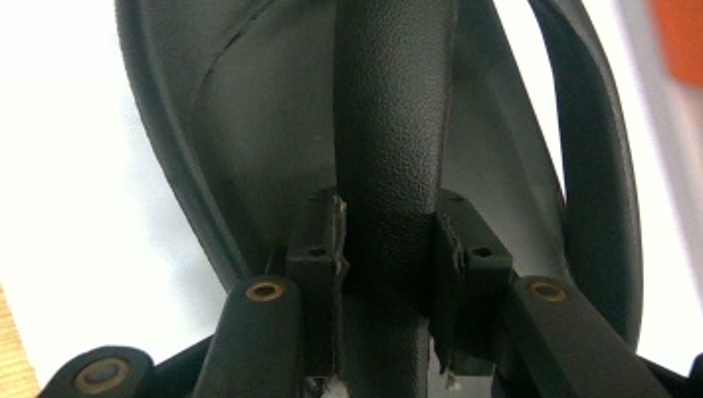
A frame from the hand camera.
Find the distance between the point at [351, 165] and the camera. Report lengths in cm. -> 9.1cm
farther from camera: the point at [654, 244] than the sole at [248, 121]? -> yep
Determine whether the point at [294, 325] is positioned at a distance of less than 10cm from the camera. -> yep
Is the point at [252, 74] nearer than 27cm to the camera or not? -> yep
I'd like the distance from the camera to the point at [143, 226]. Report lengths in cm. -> 14.7cm
